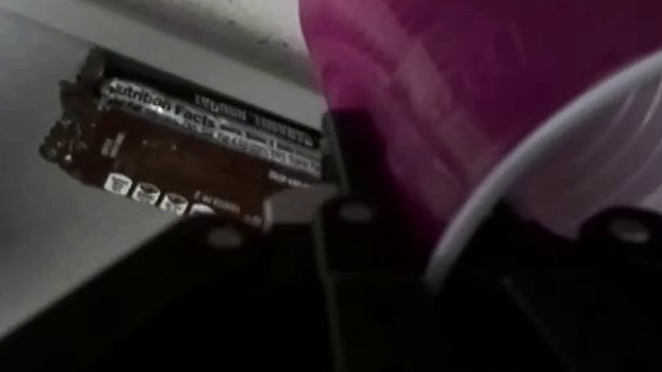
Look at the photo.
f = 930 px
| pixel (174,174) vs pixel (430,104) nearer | pixel (430,104) |
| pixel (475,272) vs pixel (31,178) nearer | pixel (475,272) |
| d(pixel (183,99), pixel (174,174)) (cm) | 2.1 |
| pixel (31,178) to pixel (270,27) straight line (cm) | 8.8 |
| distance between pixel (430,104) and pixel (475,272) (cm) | 3.1 |
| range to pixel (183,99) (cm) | 25.9 |
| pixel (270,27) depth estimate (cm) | 26.7 |
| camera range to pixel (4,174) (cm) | 27.7 |
